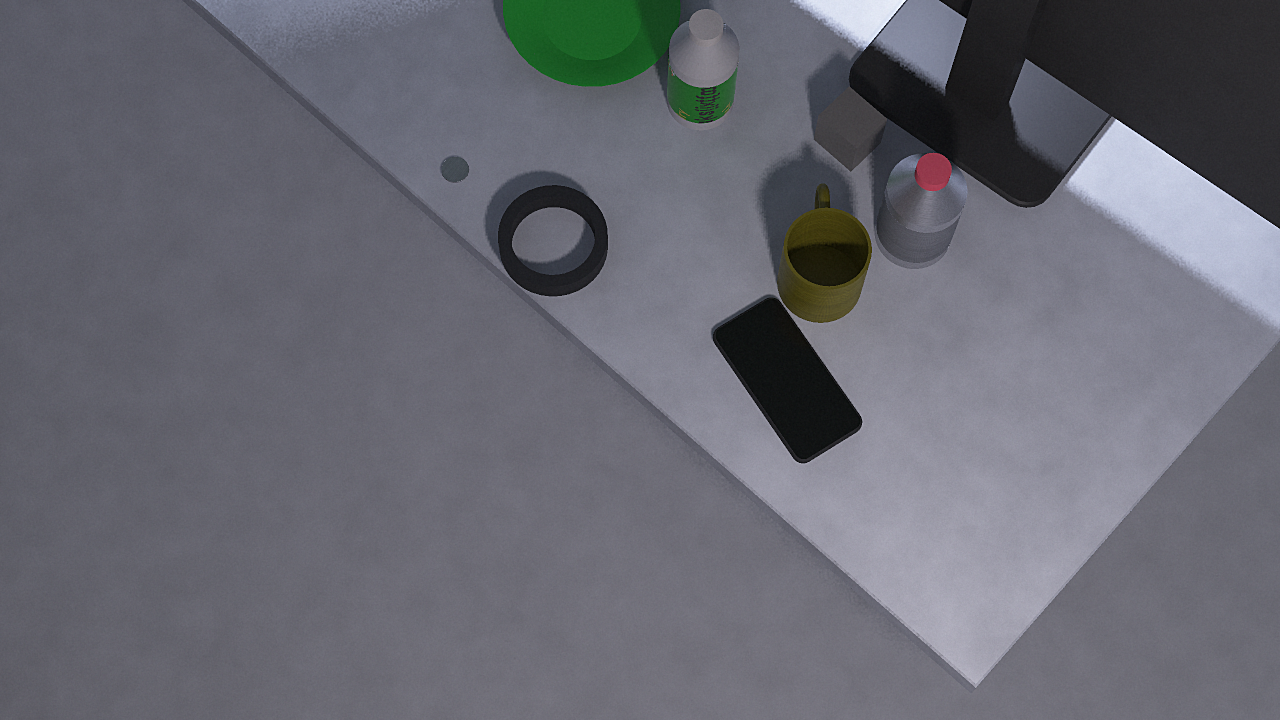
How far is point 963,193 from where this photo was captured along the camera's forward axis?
1874 millimetres

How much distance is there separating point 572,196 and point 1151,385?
1.784 feet

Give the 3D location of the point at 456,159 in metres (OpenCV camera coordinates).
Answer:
(-0.169, -0.184, 1.991)

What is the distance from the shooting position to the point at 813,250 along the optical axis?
1.963 m

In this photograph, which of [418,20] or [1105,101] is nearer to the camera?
[1105,101]

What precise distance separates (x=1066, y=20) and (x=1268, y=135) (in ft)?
0.640

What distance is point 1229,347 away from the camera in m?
1.939

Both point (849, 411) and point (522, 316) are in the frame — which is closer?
point (849, 411)

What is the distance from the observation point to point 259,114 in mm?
2740

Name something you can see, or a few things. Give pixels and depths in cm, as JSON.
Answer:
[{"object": "block", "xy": [850, 128], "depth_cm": 195.2}, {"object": "mug", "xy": [823, 262], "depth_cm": 195.9}]

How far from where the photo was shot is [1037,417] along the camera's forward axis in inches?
75.43

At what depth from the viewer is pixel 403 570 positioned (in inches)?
100.21

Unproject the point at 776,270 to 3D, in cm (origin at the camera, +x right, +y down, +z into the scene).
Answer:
(12.3, -8.1, 196.0)

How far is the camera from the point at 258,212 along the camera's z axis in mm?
2695

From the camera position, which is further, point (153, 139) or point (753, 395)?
point (153, 139)

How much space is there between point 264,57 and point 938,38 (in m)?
0.631

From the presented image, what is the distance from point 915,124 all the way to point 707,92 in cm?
20.6

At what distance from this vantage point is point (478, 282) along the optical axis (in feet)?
8.749
